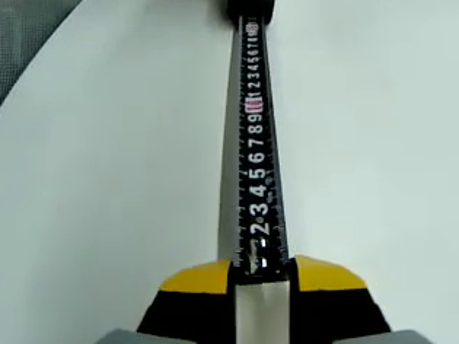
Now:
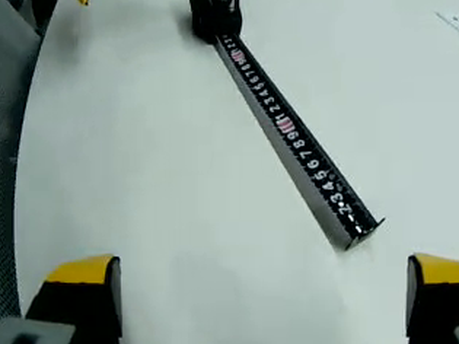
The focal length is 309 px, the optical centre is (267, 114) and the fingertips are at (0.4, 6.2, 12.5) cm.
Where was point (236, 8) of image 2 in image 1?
out of view
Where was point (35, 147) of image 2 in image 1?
[27, 86]
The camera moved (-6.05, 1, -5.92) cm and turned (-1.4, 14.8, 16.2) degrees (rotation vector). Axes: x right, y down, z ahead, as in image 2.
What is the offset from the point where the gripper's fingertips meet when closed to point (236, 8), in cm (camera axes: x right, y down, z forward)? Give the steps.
Match in image 1: out of view, so can't triangulate
Estimated depth ≈ 30.9 cm
Right of the camera ≈ -3.2 cm
Down from the camera ≈ -11.2 cm
From the fingertips = (right, down, depth) - fingertips = (-3.2, -11.2, 30.9) - (0.4, 6.2, 12.5) = (-3.6, -17.4, 18.4) cm
Would the fingertips close on that exact spot? no
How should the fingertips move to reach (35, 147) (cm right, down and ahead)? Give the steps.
Match in image 1: (27, 86)
Lens distortion: too large to triangulate
Estimated depth ≈ 21.7 cm
Right of the camera ≈ -20.6 cm
Down from the camera ≈ 3.0 cm
From the fingertips = (right, down, depth) - fingertips = (-20.6, 3.0, 21.7) - (0.4, 6.2, 12.5) = (-21.0, -3.2, 9.2) cm
Would the fingertips close on that exact spot? no
